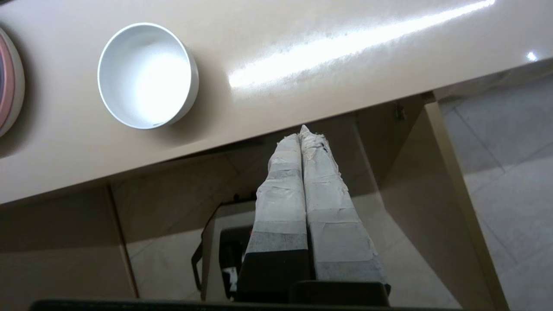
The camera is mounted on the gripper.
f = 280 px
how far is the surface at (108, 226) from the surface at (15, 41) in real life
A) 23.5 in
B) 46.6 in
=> B)
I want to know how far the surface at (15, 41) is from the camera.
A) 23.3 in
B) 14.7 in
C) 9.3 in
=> B)
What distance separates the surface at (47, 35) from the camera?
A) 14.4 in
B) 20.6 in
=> A)
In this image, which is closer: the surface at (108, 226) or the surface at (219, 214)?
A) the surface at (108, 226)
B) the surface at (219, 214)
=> B)
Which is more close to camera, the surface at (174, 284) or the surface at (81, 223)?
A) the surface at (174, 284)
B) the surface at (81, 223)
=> B)
